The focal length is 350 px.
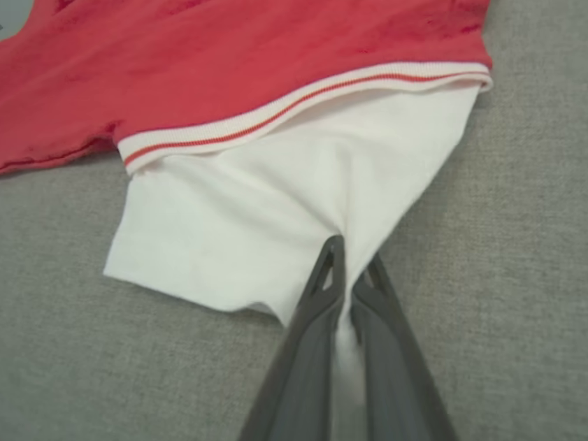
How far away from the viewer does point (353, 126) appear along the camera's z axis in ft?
0.436

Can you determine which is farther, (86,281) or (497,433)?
(86,281)

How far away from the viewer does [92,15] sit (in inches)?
10.76

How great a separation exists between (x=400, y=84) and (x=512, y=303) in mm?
88

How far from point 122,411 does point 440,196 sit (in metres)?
0.134

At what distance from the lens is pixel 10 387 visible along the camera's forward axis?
14.9 cm

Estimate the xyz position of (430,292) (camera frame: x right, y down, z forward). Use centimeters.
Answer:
(4.2, 2.3, 10.3)

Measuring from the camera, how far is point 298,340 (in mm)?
70

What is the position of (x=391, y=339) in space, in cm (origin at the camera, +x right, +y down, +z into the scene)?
(1.9, 2.3, 6.6)

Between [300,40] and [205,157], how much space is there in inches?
3.31

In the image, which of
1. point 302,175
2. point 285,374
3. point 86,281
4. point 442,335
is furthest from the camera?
point 86,281

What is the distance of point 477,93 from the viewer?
0.122 metres

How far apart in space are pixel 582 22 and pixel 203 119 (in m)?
0.178

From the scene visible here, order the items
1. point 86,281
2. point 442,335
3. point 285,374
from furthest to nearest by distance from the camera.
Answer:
point 86,281 → point 442,335 → point 285,374

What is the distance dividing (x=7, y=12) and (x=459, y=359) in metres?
1.326

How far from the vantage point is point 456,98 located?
12.3 centimetres

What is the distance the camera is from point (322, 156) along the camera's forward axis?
125mm

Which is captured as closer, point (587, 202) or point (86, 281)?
point (587, 202)

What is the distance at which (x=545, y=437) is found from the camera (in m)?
0.080

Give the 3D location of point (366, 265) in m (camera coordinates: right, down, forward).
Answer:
(0.019, 0.012, 0.088)

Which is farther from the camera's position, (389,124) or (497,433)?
(389,124)

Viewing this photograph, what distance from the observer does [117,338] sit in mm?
138

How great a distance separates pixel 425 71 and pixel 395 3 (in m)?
0.060
